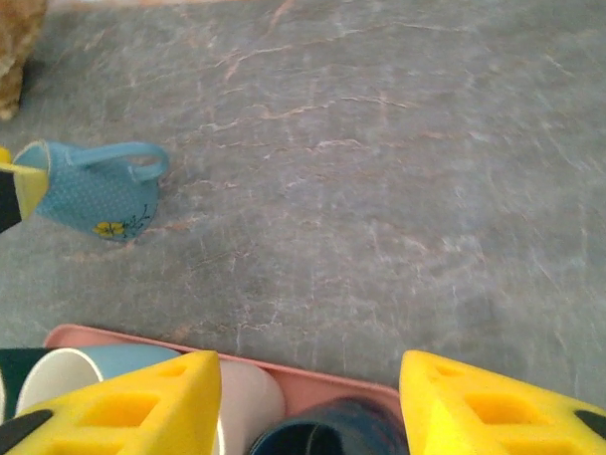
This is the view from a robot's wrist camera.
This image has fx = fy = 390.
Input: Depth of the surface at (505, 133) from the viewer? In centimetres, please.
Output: 27.6 cm
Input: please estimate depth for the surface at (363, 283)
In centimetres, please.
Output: 29.5 cm
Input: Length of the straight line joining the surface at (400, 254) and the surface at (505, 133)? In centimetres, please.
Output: 11.5 cm
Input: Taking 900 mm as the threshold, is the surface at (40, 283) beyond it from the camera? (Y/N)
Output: N
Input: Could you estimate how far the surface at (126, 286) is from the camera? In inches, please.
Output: 15.3 in
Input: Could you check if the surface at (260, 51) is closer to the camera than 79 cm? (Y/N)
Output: Y
